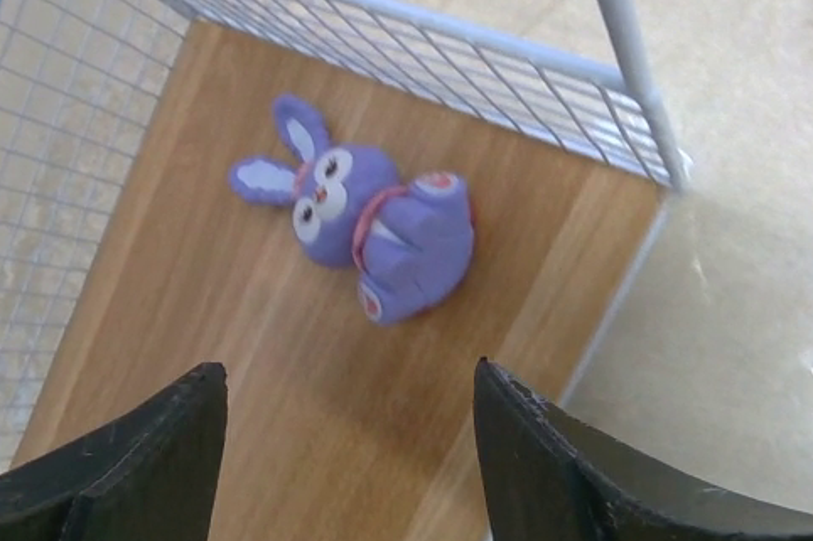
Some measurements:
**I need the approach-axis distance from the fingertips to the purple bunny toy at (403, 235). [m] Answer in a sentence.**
Counting only the direction the gripper points, the purple bunny toy at (403, 235) is ahead of the jaw tips by 0.040 m.

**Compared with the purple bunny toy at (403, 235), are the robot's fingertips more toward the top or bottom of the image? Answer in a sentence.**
The robot's fingertips are closer to the bottom edge than the purple bunny toy at (403, 235).

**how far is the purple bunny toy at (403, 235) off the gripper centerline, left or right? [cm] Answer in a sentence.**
Measured sideways from the fingers, the position of the purple bunny toy at (403, 235) is 1.5 cm right.

